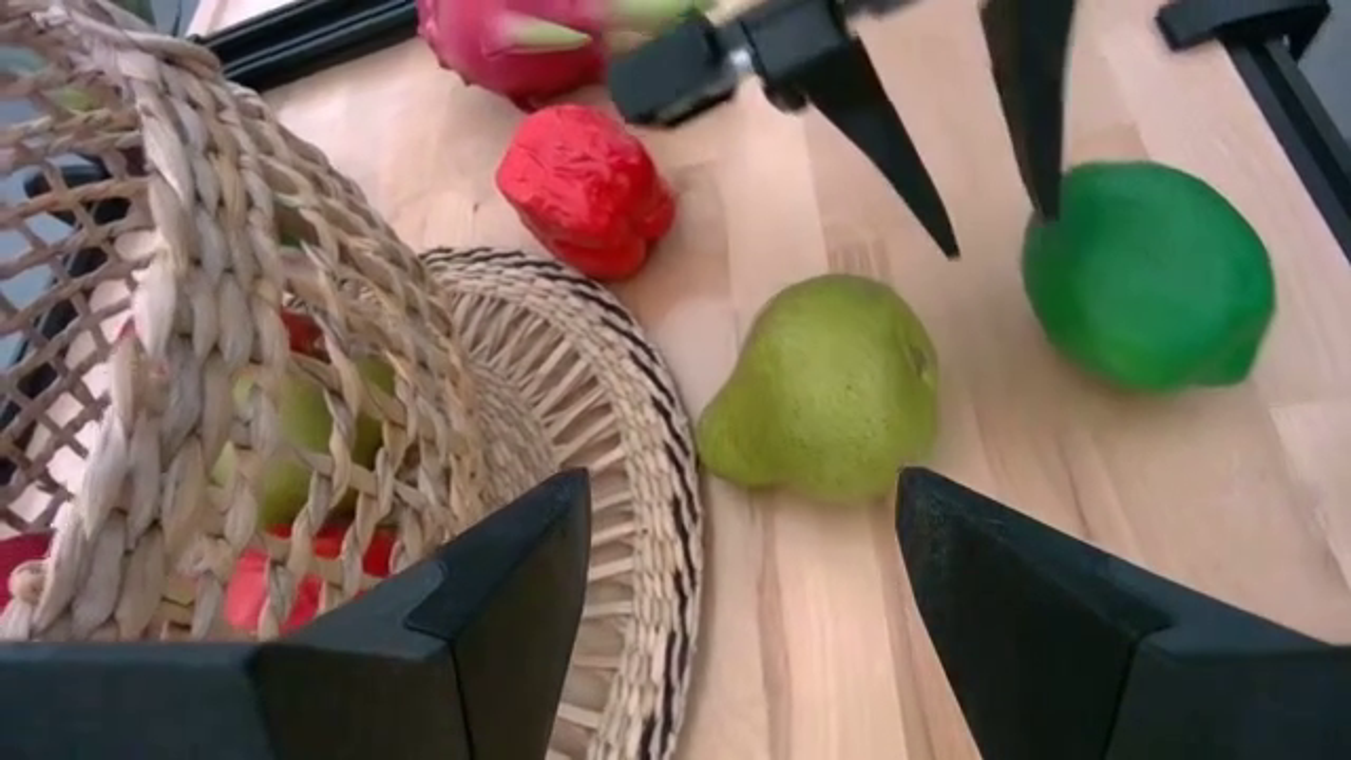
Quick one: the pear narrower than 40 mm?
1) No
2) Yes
1
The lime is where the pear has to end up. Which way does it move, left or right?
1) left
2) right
2
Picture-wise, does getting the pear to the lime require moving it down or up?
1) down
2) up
2
